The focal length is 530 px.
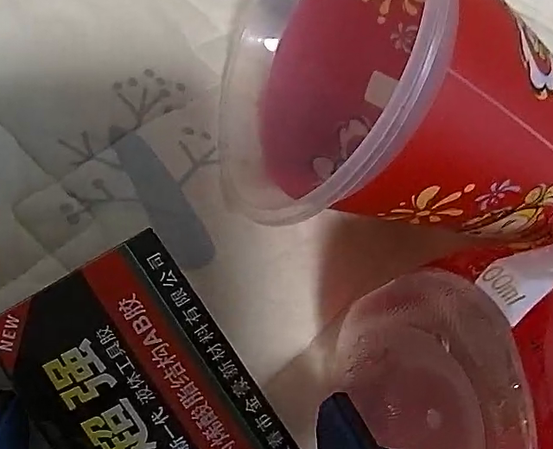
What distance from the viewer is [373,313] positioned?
0.118 meters

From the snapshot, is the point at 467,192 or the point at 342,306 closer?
the point at 467,192

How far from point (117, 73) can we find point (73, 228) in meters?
0.051

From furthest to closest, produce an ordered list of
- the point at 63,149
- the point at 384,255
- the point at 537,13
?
the point at 537,13, the point at 384,255, the point at 63,149

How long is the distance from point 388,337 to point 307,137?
0.061 meters

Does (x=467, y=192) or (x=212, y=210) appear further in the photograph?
(x=212, y=210)

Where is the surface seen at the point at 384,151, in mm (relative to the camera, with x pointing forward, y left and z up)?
(101, -21, 14)

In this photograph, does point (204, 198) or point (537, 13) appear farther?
point (537, 13)

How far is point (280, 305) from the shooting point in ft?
0.466

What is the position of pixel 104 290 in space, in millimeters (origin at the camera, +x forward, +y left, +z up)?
(110, 37, -14)

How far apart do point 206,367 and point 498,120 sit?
82mm

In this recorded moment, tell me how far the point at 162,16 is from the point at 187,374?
11.6 centimetres

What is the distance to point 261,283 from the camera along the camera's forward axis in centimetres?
14.2

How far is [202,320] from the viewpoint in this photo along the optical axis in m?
0.113

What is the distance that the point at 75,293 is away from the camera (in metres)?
0.108

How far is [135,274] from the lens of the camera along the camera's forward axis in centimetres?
11.3

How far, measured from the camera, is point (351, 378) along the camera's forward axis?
0.421 ft

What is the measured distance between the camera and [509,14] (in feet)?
0.363

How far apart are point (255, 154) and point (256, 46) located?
38mm

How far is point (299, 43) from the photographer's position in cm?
15.0

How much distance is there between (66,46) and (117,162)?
0.043 m

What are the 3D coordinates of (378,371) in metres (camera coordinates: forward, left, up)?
(0.120, -0.024, -0.033)

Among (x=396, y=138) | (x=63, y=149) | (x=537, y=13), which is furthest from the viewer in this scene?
(x=537, y=13)
